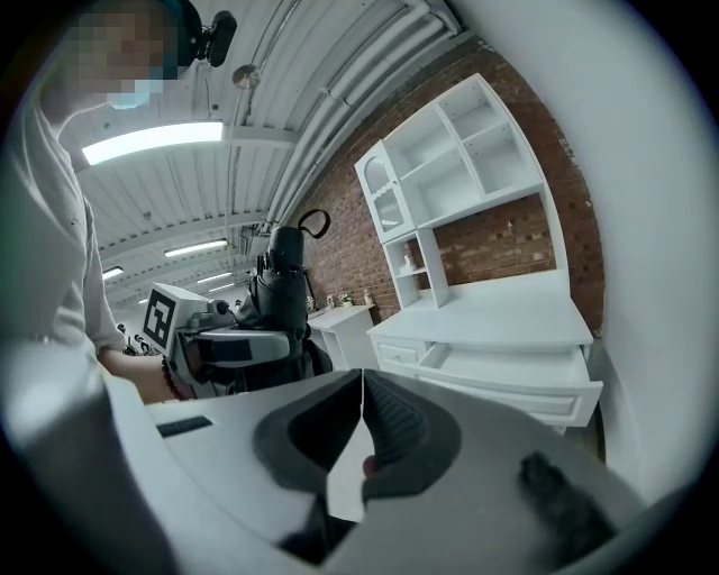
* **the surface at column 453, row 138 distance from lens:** 2.1 ft.
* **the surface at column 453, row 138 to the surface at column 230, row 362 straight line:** 3.8 ft.
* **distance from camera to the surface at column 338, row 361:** 5.8 ft.
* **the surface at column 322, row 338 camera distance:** 6.1 ft.
